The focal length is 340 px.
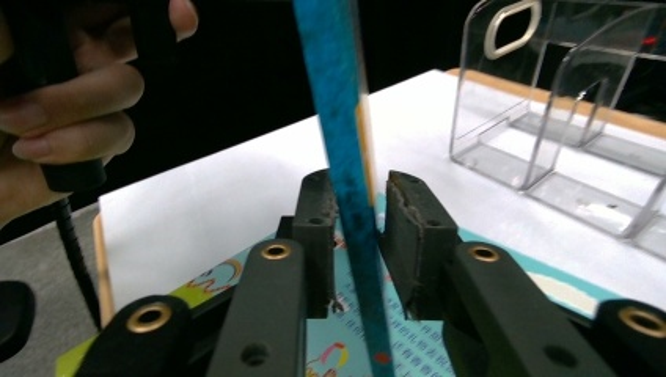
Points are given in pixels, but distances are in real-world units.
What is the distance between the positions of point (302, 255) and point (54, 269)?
1.475 meters

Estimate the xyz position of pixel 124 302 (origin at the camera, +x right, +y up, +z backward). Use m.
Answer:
(-0.156, -0.086, -0.255)

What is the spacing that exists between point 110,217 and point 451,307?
36.3cm

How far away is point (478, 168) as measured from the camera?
33.2 cm

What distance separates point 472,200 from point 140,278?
0.285 m

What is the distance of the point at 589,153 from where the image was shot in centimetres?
33.3

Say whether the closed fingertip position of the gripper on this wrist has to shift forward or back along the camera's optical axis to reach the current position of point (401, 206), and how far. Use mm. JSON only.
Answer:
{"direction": "back", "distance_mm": 26}

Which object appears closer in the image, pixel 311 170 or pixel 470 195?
pixel 470 195

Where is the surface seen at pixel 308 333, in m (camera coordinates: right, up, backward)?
(-0.013, -0.081, -0.190)

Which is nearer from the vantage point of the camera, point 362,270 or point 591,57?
point 362,270

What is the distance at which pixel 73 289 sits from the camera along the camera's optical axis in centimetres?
108.7

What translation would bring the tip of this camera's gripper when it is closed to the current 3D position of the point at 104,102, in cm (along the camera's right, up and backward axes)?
(-10.8, 4.4, -3.4)

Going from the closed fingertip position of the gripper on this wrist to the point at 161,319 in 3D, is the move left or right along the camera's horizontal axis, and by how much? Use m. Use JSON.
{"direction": "left", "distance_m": 0.037}

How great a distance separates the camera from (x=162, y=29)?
0.519ft

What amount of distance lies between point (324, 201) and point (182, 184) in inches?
12.98

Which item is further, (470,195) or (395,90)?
(395,90)

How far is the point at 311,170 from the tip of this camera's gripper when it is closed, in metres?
0.255

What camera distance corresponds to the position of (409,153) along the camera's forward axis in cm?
37.1

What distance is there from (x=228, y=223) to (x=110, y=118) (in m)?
0.171

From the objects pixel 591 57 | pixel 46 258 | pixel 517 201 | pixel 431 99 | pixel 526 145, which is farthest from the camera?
pixel 46 258

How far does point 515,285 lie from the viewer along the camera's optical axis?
60 mm

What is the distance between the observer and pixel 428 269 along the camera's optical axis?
76 millimetres

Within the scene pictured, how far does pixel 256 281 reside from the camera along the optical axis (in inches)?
2.38

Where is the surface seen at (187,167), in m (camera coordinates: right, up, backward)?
(-0.169, 0.025, -0.398)

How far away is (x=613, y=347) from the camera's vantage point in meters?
0.054

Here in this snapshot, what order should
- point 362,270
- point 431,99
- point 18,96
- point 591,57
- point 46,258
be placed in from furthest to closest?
point 46,258, point 431,99, point 591,57, point 18,96, point 362,270

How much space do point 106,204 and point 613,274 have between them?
1.466ft
